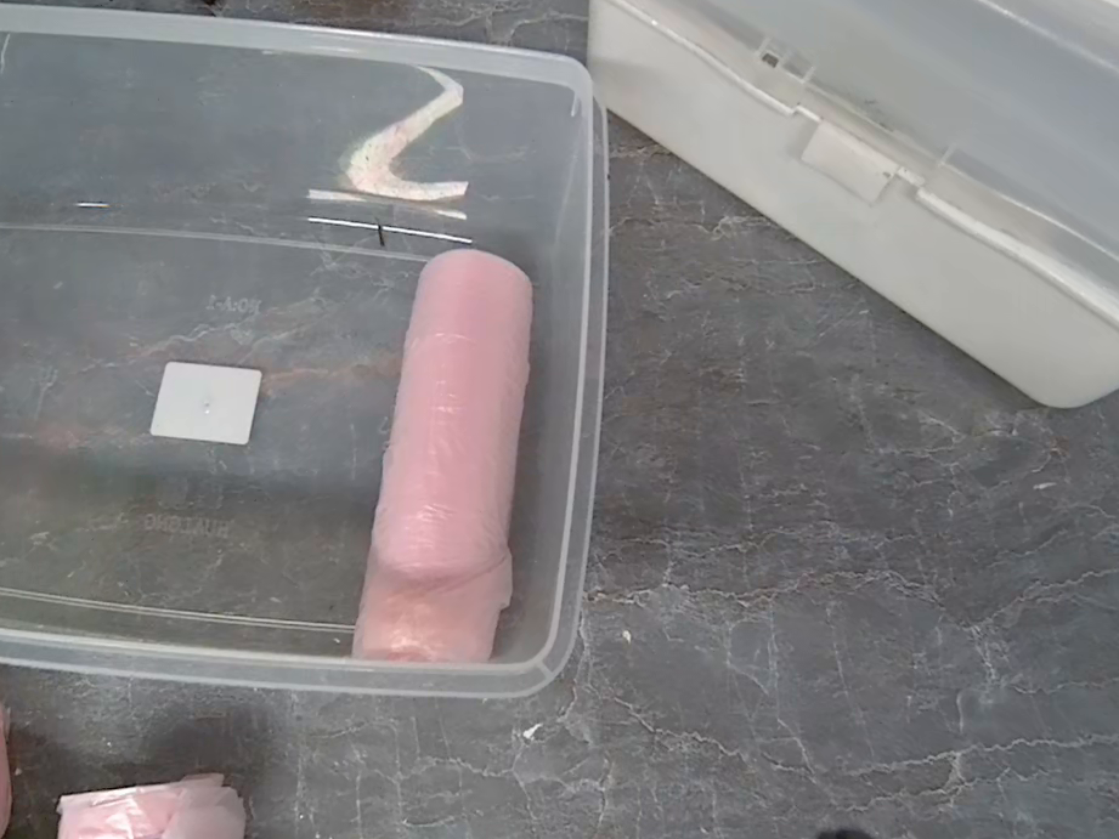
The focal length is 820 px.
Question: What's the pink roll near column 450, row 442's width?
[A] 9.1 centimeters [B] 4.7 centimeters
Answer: B

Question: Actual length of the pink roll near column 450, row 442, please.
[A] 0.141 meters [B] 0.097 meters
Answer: A

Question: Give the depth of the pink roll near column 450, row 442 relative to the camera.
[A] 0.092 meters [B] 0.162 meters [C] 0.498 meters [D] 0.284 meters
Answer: D

